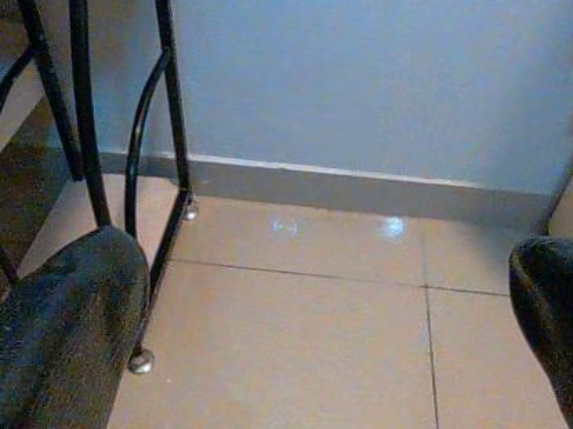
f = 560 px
1. Estimate the camera's range to point (552, 232). Reply in plain English.
The range from the camera to point (552, 232) is 38.3 inches.
2. Give me the range from the camera to point (189, 210). Reply in plain English.
The depth of point (189, 210) is 41.4 inches.
3. Give the depth of point (286, 80) relative to the camera. Reply in plain English.
The camera is separated from point (286, 80) by 35.3 inches.
4. distance from camera to point (2, 122)? Reply in plain English.
Point (2, 122) is at a depth of 30.1 inches.
5. Which sits closer to the camera, point (554, 47) or point (174, 280), in this frame? Reply in plain English.
Out of point (554, 47) and point (174, 280), closest to the camera is point (554, 47).
6. Checking: how far is point (323, 88) from my camera right now? Reply in plain English.
Point (323, 88) appears at a camera distance of 35.3 inches.
